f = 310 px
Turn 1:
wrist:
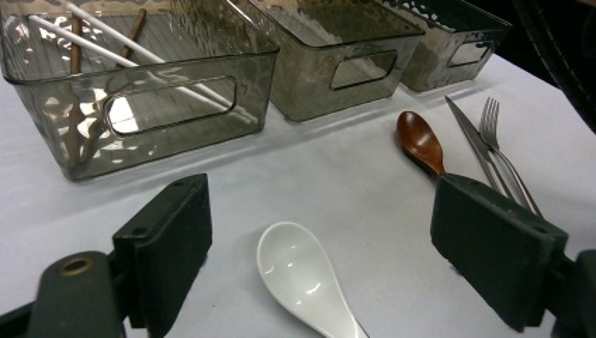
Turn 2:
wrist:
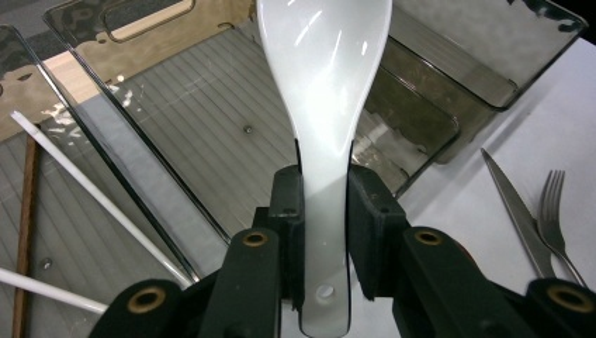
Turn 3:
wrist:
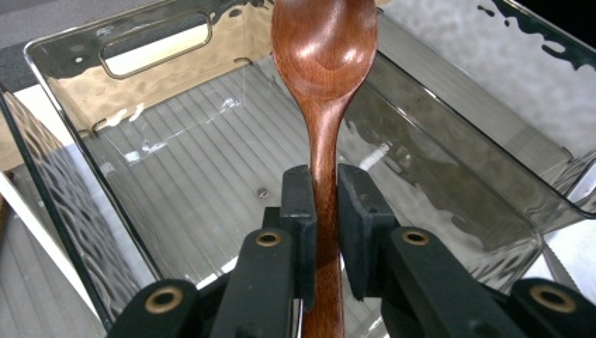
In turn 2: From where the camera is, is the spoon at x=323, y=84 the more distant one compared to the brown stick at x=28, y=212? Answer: no
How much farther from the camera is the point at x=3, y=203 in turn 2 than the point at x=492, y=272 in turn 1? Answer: 0.155 meters
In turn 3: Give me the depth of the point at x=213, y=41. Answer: 0.260 meters
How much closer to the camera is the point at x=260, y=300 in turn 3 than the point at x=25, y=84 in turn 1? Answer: 0.093 meters
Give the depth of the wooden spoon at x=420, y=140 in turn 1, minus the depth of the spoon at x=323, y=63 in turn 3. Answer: 0.192 meters
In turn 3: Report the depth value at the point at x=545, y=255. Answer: 0.226 meters
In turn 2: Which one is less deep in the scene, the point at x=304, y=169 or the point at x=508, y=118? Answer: the point at x=304, y=169
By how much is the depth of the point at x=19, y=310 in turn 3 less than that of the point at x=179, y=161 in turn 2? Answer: 0.076 meters
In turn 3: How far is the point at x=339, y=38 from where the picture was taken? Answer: 0.092 meters
